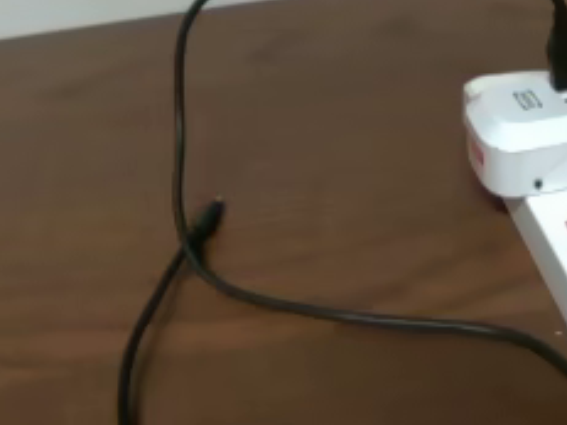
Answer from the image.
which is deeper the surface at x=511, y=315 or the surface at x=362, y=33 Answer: the surface at x=362, y=33
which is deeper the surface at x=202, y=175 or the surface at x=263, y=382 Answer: the surface at x=202, y=175
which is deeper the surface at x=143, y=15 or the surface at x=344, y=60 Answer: the surface at x=143, y=15
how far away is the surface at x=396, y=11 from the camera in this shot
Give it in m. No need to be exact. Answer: about 0.54 m
